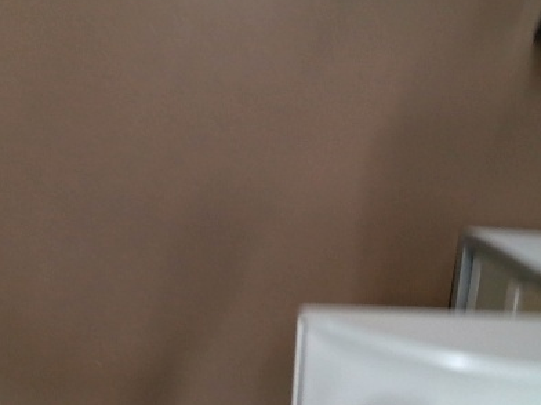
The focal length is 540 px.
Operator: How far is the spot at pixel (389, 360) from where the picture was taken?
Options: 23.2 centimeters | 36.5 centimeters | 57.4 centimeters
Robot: 23.2 centimeters
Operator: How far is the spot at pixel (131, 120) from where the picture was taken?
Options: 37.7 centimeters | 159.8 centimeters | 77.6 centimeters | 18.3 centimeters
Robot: 37.7 centimeters
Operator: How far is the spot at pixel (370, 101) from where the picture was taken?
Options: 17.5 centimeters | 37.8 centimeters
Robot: 37.8 centimeters
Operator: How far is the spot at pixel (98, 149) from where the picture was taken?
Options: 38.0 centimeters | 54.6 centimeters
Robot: 38.0 centimeters
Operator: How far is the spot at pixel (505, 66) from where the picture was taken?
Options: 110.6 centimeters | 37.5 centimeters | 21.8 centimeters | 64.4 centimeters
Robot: 37.5 centimeters
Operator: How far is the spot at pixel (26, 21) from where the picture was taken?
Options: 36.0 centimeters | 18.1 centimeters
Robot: 36.0 centimeters
